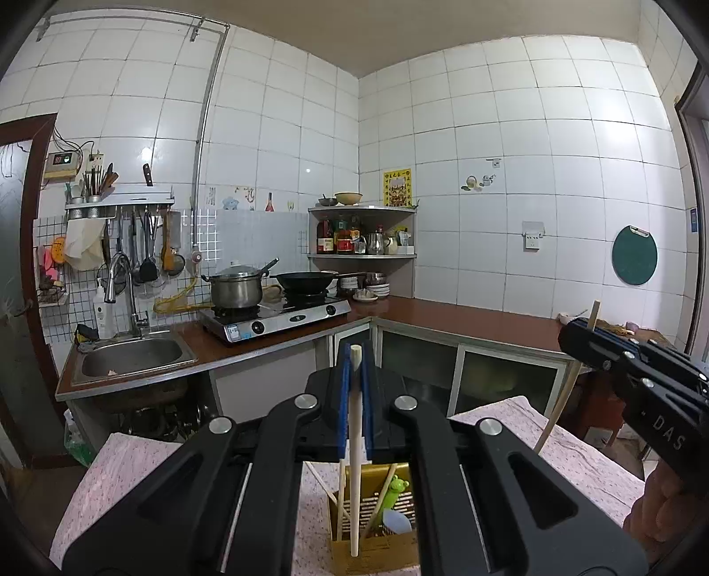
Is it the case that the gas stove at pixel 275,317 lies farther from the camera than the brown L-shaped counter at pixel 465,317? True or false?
False
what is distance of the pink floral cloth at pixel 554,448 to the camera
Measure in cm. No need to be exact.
39 centimetres
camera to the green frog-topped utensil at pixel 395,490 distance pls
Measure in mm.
241 millimetres
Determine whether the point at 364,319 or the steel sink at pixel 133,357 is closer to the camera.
The steel sink at pixel 133,357
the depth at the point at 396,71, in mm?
1762 millimetres
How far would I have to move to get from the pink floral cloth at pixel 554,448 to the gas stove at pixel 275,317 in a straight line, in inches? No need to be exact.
43 inches
